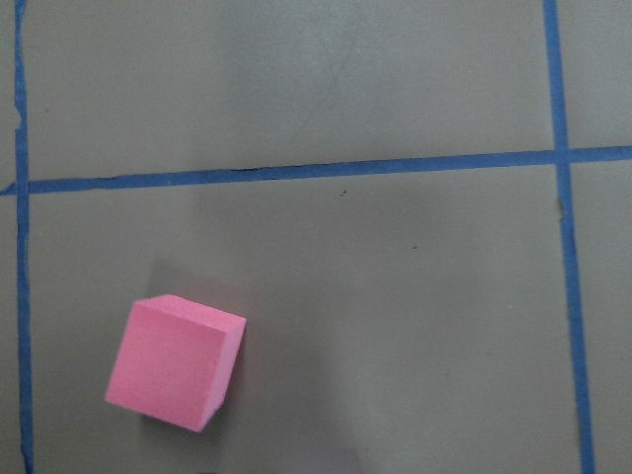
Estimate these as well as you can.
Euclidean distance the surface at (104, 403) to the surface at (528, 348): 309 millimeters.
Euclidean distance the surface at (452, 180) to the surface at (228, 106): 174 millimeters.
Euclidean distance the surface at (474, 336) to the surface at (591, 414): 97 millimeters.
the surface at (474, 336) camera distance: 325 millimeters.
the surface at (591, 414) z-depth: 320 millimeters.
